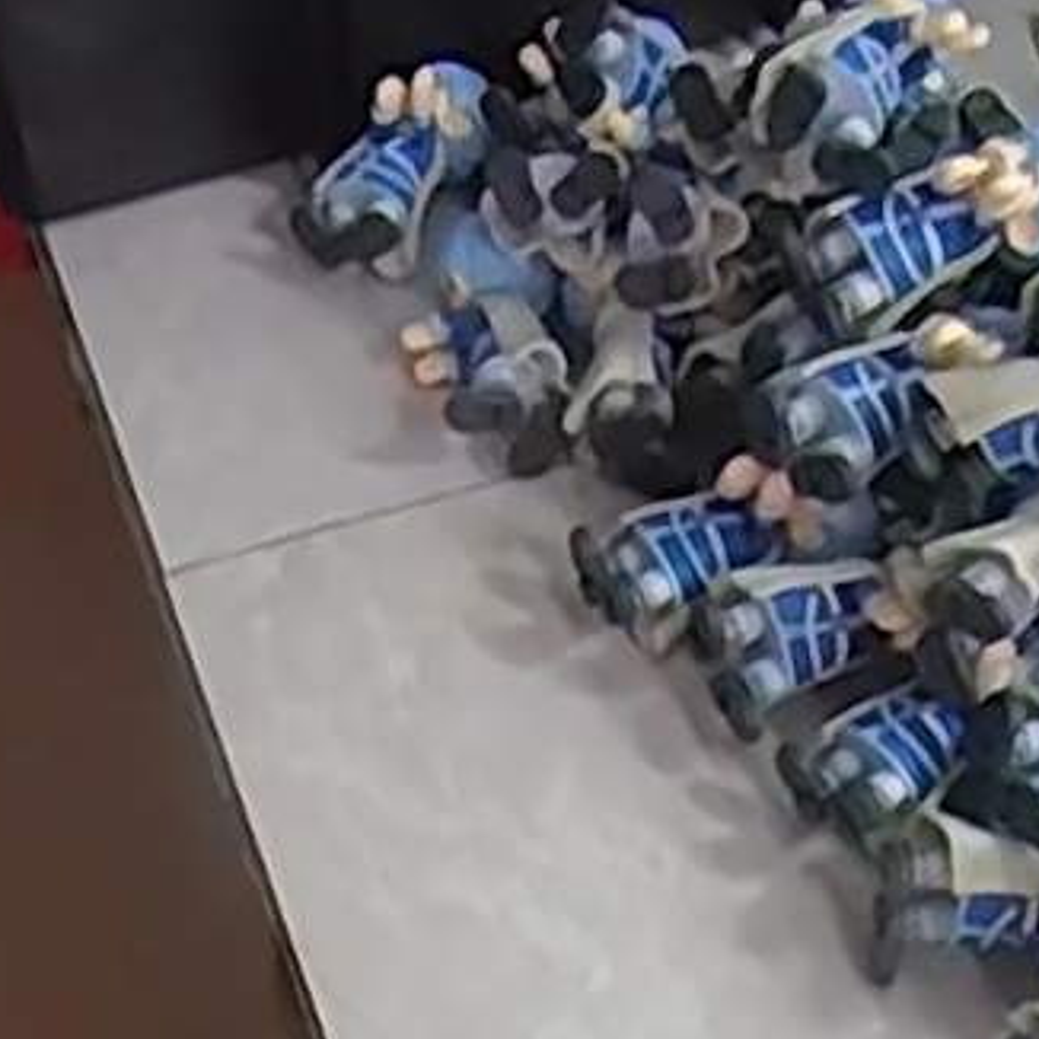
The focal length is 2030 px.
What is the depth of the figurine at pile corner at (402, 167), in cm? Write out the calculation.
Opposite edges: (469, 65), (330, 268)
Actual size: about 5.8 cm
Size in the image = sqrt((469 - 330)^2 + (268 - 65)^2) = 246 px
Depth = focal length * actual size / size in the image = 2030 * 5.8 / 246 = 47.9 cm
